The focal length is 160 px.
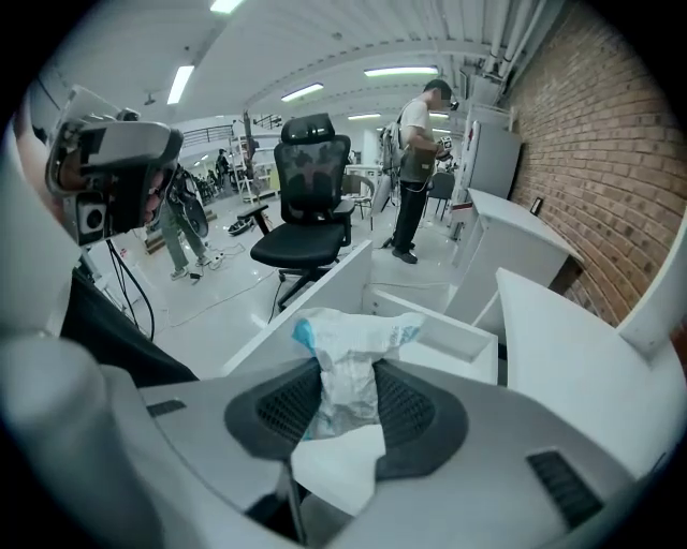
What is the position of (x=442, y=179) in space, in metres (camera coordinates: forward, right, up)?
(2.159, 1.566, 1.576)

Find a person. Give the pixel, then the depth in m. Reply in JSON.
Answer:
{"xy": [413, 181], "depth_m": 1.166}

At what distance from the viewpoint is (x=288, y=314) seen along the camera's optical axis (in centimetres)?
18.2

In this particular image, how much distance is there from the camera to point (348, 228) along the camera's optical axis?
936mm

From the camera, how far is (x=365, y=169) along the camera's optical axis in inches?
89.75

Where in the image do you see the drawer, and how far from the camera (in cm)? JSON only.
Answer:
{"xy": [442, 335], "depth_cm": 29.8}

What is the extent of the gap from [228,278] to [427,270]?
196.3 cm

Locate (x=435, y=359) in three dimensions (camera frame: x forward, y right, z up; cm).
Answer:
(30.3, 19.4, -18.1)

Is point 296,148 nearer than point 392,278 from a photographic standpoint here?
Yes

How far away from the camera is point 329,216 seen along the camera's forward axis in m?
1.112

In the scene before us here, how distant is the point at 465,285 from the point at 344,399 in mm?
982

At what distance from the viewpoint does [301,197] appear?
1024 mm

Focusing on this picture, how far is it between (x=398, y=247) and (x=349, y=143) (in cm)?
106.8

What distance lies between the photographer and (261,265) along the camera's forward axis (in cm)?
155.5

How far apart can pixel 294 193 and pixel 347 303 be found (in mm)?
1004

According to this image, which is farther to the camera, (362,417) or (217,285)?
(217,285)

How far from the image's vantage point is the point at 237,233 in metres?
2.104

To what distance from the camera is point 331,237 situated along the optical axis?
0.956m

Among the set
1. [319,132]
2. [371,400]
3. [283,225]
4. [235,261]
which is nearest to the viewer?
[371,400]
